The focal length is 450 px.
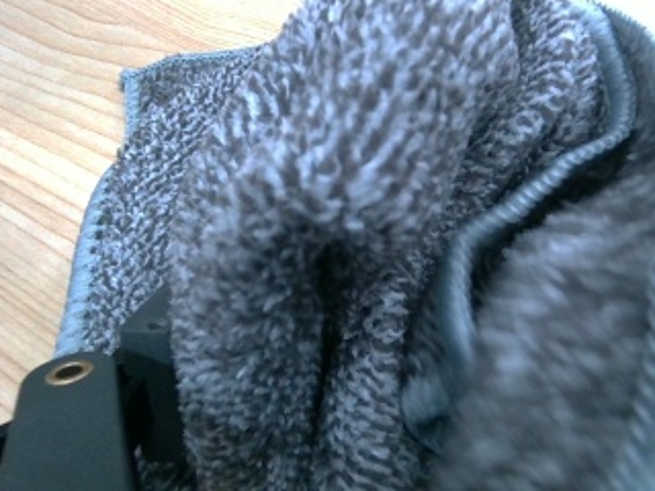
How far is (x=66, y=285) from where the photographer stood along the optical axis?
110mm

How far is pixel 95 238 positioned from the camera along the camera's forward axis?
107mm

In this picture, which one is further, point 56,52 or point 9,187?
point 56,52

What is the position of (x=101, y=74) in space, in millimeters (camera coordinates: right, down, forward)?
(-77, -59, 158)

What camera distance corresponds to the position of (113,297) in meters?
0.10

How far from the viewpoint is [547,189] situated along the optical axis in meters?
0.07

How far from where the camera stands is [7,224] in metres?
0.13

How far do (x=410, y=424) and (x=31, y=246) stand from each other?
4.40 inches

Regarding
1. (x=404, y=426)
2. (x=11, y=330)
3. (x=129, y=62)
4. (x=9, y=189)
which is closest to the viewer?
(x=404, y=426)

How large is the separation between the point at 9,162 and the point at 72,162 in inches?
0.75

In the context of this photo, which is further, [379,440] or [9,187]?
[9,187]

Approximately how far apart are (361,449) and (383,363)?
0.043 feet

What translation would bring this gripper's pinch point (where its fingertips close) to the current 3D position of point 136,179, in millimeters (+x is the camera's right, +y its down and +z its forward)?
(-65, -23, 3)

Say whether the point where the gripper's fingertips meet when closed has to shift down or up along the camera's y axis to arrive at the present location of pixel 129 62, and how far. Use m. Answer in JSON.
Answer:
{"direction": "up", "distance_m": 0.071}

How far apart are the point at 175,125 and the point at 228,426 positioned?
0.09m

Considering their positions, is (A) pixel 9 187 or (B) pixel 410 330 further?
(A) pixel 9 187

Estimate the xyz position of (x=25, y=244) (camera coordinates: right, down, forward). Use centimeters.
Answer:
(-8.0, 0.0, 12.5)

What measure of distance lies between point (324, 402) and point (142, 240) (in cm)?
6.0

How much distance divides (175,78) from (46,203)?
0.174 ft

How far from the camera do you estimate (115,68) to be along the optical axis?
15.9 centimetres

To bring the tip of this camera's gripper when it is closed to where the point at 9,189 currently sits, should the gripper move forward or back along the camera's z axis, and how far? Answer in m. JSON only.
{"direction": "forward", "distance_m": 0.024}

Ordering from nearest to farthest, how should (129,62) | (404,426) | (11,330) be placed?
(404,426) < (11,330) < (129,62)

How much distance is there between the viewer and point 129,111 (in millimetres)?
143

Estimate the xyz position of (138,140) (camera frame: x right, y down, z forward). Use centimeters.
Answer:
(-5.0, -2.8, 12.3)

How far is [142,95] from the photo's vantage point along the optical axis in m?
0.14

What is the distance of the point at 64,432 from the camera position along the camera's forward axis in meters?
0.05

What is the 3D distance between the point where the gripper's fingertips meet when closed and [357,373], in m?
0.05
